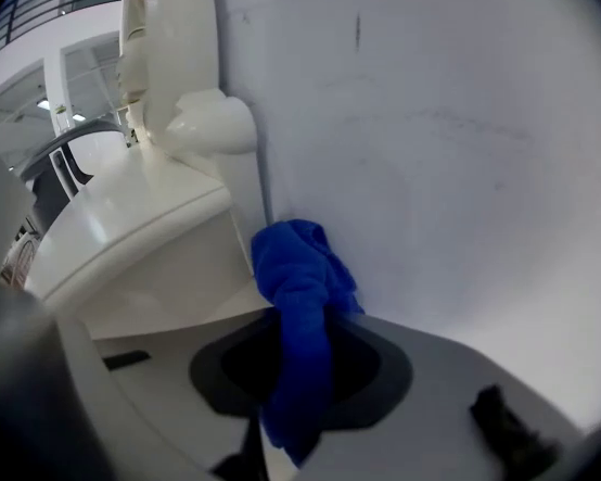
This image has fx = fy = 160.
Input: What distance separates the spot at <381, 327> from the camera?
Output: 0.074 m
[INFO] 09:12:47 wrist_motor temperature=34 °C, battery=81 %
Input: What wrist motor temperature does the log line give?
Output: The log line gives a wrist motor temperature of 34 °C.
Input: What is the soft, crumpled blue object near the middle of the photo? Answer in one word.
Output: Cloth
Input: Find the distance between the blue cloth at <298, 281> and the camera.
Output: 0.095 m
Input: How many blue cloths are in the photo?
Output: There is one blue cloth.
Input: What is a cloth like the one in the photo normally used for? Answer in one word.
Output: Wiping
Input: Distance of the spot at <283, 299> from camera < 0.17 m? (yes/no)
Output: Yes
